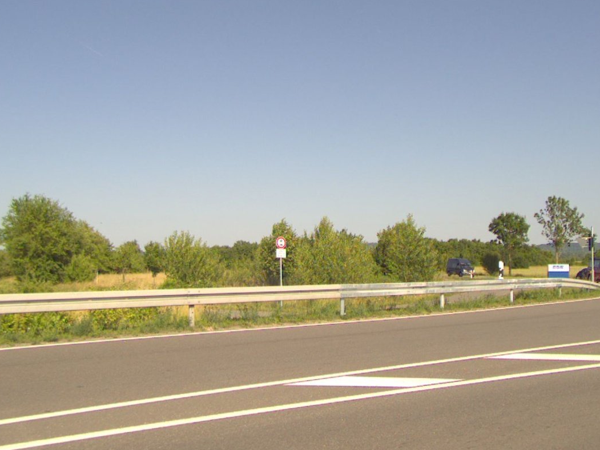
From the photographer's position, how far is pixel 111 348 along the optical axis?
318 inches

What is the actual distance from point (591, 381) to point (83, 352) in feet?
21.3

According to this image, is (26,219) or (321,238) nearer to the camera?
(321,238)

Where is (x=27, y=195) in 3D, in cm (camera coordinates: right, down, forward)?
(-2954, -306, 5949)

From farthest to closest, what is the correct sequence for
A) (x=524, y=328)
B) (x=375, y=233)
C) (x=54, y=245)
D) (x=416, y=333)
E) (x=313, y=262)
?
(x=54, y=245) > (x=375, y=233) > (x=313, y=262) > (x=524, y=328) > (x=416, y=333)

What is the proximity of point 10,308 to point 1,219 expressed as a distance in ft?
189

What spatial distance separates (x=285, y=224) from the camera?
34917mm

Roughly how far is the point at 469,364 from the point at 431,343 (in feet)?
5.24

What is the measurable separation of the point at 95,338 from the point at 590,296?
60.4 feet

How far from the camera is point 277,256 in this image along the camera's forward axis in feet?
113

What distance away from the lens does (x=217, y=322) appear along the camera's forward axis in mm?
10875

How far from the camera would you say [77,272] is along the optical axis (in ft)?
191

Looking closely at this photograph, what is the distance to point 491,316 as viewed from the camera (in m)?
13.3

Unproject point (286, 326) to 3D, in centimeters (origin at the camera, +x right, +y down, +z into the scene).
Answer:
(-28, 187, 1067)

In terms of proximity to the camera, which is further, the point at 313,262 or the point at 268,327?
the point at 313,262

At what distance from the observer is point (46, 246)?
58.3 m

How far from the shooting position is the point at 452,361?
25.4ft

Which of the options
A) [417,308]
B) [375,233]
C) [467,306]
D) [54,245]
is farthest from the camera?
[54,245]

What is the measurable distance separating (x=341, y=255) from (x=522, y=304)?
19.2 m

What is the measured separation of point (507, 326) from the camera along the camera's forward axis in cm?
1161

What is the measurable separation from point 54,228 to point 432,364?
57.8 m

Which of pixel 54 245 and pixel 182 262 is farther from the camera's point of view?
pixel 54 245

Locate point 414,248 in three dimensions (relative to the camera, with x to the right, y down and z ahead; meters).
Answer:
(8.73, 1.71, 43.56)
